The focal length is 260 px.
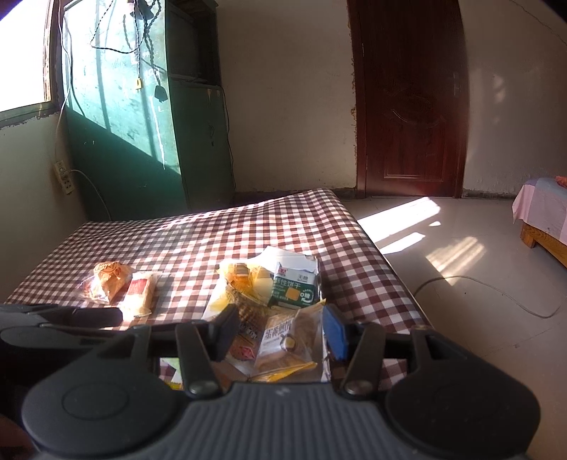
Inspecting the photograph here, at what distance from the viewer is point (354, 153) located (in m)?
1.668

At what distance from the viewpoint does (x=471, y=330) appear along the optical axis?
747mm

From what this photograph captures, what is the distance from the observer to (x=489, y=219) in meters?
1.454

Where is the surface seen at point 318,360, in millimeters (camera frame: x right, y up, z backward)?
(33, -106, -234)

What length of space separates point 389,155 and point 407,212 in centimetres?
42.4

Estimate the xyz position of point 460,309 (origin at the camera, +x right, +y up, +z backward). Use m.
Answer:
(0.690, -0.241, -0.842)

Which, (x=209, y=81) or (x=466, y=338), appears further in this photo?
(x=209, y=81)

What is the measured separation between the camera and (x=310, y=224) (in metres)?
0.586

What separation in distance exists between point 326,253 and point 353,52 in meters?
1.545

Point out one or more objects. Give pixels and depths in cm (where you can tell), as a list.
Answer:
- green cabinet [142, 141]: 86.4 cm
- brown door [408, 106]: 146.6 cm
- cable [496, 286]
- pancake packet [289, 341]: 24.2 cm

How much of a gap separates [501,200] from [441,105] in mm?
1061

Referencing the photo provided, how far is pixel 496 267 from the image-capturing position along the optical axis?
1.023 m

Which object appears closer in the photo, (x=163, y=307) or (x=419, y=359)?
(x=419, y=359)

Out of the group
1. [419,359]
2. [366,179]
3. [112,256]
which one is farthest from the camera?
[366,179]

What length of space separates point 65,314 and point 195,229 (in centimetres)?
47.4

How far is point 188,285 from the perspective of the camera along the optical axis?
43.1cm

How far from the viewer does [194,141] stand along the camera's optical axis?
103.0cm

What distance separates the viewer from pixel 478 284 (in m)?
0.946
